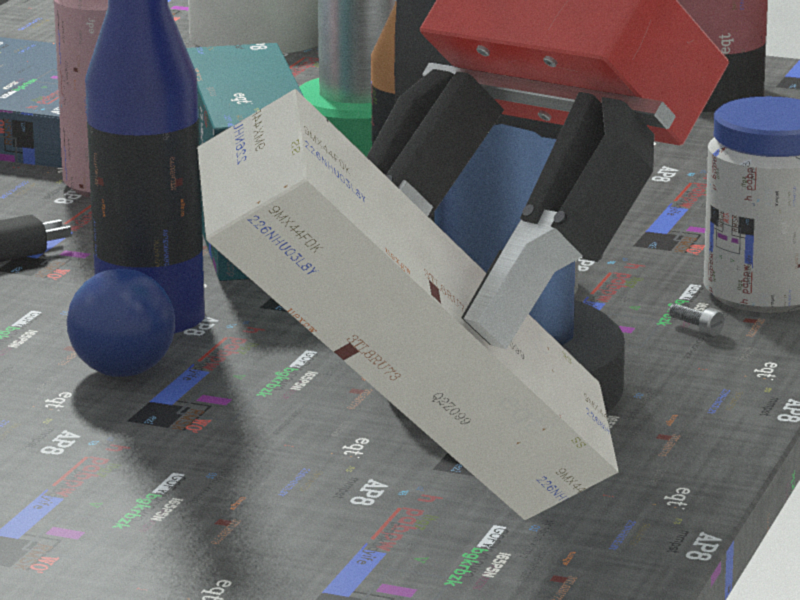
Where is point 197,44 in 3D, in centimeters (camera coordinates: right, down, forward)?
(-14.6, -18.4, 210.0)

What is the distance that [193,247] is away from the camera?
1583mm

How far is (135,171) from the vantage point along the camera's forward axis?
1551mm

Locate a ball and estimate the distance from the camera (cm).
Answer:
(120,322), 150.0 cm

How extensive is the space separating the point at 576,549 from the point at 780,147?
1.078 feet

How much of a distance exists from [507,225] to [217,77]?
33.5 cm

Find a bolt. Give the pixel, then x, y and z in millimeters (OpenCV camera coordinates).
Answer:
[704,319], at (164, 11, 1572)

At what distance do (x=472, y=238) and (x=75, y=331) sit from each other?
0.720 ft

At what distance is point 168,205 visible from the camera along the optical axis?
5.124 feet

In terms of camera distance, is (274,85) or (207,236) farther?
(274,85)

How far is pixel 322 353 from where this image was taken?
156.2 cm

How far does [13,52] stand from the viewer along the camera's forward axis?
1969 millimetres

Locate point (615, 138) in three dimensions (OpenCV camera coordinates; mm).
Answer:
(73, -55, 994)

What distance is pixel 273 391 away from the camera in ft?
4.968

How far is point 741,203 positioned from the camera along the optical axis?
1.588 m

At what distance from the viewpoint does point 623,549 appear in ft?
4.399

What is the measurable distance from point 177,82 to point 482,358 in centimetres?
57.0

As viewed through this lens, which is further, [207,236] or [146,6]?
[146,6]

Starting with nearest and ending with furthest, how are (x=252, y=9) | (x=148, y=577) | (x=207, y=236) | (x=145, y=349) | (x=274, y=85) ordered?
(x=207, y=236) → (x=148, y=577) → (x=145, y=349) → (x=274, y=85) → (x=252, y=9)
